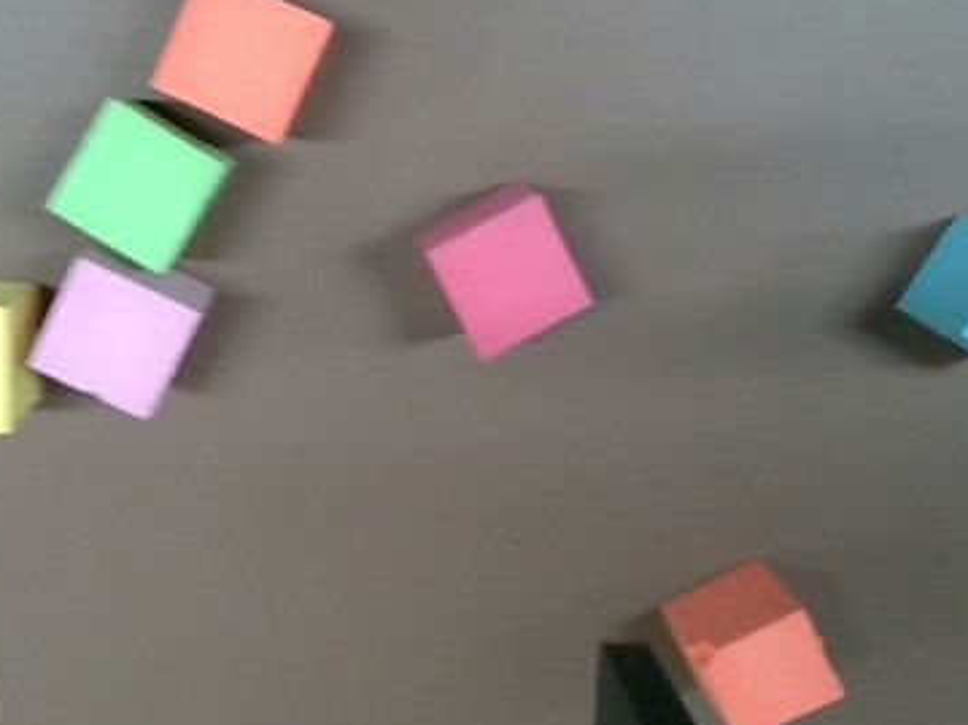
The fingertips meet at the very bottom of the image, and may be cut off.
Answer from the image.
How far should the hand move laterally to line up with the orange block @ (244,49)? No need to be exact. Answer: 4 cm left.
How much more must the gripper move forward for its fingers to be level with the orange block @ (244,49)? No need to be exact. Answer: 32 cm.
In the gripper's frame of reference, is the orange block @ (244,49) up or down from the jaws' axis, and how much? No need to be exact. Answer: 15 cm up.
